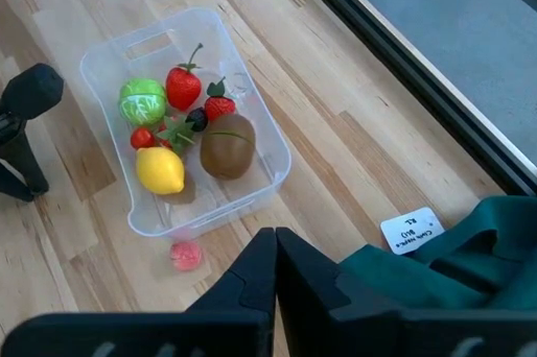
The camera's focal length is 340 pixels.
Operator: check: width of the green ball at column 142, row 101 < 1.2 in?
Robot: no
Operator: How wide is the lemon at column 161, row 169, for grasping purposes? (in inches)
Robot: I'd put it at 1.8 in.
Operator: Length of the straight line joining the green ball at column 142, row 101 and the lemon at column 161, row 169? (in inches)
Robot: About 3.3 in apart.
